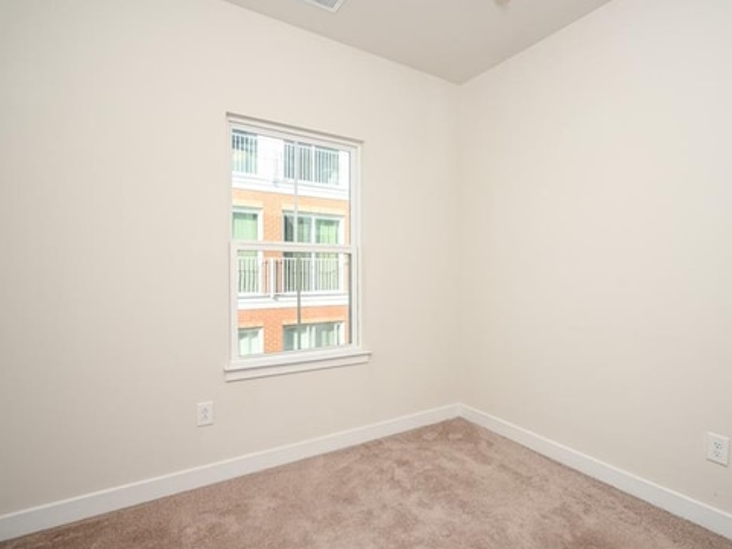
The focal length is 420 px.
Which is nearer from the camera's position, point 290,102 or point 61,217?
point 61,217

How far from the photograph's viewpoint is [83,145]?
221 cm

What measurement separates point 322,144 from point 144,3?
45.1 inches

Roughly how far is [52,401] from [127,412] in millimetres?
308

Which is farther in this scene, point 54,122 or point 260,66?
point 260,66

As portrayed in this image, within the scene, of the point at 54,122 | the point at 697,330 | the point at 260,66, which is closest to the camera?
the point at 697,330

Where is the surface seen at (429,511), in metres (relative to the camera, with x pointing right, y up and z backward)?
(0.32, -1.17, -2.04)

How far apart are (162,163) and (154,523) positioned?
5.84 ft

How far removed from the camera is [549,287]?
2.58 meters

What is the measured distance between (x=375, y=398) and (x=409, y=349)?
43 centimetres

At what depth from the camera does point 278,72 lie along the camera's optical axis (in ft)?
8.70

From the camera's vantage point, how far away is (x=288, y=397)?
269cm

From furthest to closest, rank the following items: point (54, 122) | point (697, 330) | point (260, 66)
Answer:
1. point (260, 66)
2. point (54, 122)
3. point (697, 330)

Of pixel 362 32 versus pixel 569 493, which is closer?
pixel 569 493

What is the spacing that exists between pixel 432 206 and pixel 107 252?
210cm

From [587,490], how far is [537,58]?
2.65 metres

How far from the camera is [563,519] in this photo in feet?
6.21

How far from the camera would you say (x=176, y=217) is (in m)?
2.39

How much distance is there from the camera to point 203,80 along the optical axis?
245cm

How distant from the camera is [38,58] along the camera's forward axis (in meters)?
2.13

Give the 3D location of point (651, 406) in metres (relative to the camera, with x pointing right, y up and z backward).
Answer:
(1.49, -0.68, -2.01)

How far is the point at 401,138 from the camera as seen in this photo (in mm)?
3100

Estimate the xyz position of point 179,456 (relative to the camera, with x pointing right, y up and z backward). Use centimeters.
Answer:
(-99, -99, -240)
